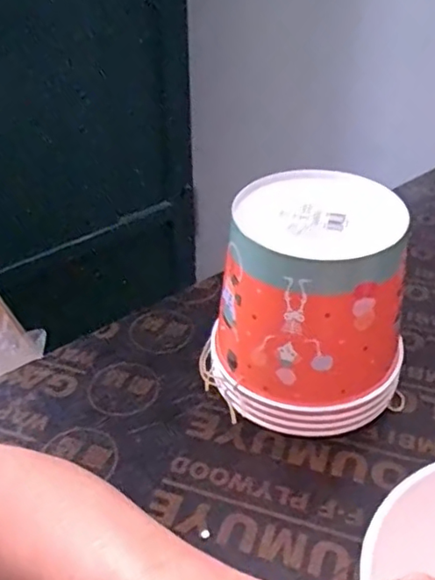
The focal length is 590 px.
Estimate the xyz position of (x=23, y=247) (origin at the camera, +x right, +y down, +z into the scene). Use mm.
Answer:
(-443, -98, 1344)

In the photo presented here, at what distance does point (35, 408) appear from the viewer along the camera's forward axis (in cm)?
51.2

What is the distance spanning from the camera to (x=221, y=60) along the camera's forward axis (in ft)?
4.747

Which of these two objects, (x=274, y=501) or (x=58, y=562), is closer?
(x=58, y=562)

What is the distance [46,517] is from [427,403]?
13.74 inches

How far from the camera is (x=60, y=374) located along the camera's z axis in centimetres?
54.2

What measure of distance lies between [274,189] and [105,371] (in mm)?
225

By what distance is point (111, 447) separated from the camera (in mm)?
480

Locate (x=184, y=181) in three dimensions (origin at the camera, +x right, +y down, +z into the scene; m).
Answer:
(-0.087, -0.289, 1.575)

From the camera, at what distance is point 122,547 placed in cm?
26.4

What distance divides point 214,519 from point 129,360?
0.614 feet

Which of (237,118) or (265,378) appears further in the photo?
(237,118)

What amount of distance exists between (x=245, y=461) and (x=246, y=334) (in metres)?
0.101

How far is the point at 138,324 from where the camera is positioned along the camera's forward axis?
60.0cm

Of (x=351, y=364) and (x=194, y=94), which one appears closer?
(x=351, y=364)

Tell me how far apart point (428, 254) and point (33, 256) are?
38.08 inches

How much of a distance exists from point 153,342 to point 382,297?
23.8 centimetres

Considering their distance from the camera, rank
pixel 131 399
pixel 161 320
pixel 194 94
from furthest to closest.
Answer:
1. pixel 194 94
2. pixel 161 320
3. pixel 131 399

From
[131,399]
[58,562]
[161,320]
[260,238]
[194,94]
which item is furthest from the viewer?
[194,94]

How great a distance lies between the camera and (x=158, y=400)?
20.53 inches

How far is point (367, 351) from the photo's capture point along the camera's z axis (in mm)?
453

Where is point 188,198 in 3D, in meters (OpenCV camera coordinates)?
(-0.081, -0.252, 1.639)

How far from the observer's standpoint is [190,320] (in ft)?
1.997
